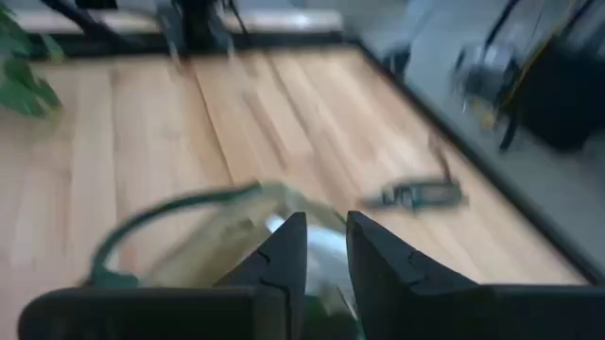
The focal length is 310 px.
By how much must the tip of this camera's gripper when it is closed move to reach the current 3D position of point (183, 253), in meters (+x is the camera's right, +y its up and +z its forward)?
(-0.087, -0.035, 0.093)

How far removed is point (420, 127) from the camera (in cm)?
56.1

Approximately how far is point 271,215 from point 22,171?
0.336 metres

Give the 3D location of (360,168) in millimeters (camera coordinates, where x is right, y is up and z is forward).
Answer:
(92, 5, 463)

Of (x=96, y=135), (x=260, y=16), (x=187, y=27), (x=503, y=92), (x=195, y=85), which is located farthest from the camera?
(x=503, y=92)

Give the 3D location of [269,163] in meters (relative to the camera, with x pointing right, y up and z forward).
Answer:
(-0.042, 0.012, 0.438)

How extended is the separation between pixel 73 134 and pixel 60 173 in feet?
0.230

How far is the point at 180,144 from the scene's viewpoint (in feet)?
1.427

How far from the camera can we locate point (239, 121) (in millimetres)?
489

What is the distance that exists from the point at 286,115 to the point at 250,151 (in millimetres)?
108

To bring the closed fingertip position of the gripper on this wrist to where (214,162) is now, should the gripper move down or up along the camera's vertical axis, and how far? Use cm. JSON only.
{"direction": "up", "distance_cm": 3.1}

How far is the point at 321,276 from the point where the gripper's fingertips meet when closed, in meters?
0.089

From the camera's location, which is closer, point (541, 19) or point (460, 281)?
point (460, 281)

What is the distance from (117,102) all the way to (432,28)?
11.554ft

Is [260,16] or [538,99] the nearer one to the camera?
[260,16]

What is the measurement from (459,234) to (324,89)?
1.142 ft

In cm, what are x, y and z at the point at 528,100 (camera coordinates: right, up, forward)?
(158.9, 49.7, 210.4)

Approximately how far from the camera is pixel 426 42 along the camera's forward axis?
2980mm

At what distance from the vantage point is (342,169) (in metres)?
0.456

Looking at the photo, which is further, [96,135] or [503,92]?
[503,92]

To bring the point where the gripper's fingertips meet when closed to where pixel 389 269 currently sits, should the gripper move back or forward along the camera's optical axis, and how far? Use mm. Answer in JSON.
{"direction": "back", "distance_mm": 42}

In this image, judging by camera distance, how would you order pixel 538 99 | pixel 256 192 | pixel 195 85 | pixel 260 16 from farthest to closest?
pixel 538 99, pixel 260 16, pixel 195 85, pixel 256 192

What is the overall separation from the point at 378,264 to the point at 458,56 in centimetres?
335.7

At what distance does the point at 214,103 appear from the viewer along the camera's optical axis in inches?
20.03

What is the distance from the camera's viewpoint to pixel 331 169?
1.481ft

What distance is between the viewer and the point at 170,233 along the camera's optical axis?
34.3 cm

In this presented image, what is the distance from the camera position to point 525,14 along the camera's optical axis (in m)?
3.021
